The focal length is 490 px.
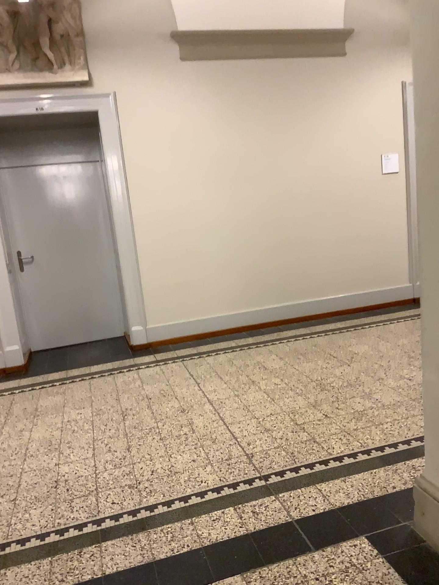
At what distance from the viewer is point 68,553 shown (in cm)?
202

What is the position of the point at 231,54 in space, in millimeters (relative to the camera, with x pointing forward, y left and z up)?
(4824, -123, 2291)

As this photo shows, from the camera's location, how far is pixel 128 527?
7.00ft

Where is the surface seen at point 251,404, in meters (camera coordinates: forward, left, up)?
(3.26, -0.22, -0.79)

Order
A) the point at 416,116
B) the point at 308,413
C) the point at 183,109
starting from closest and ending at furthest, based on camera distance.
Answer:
the point at 416,116, the point at 308,413, the point at 183,109

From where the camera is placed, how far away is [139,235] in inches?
189

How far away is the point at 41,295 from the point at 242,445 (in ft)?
10.1

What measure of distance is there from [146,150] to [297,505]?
143 inches

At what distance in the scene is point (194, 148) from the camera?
490 cm

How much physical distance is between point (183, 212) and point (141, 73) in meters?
1.37

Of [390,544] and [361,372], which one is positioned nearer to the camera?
[390,544]

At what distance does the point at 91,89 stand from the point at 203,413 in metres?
3.17

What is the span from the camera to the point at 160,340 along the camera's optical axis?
494 centimetres

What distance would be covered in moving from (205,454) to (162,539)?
2.20 feet

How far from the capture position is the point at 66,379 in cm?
415

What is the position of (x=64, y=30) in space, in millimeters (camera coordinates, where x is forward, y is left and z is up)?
(4359, 1382, 2295)

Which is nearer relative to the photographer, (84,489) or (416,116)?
(416,116)

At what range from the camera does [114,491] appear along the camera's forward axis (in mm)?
2410

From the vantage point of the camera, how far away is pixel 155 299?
4965 millimetres

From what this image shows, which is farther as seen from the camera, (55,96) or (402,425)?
(55,96)

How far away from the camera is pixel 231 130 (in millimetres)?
4977

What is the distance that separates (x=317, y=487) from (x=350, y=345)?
2208mm

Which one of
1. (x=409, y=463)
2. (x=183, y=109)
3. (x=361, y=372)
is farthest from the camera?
(x=183, y=109)
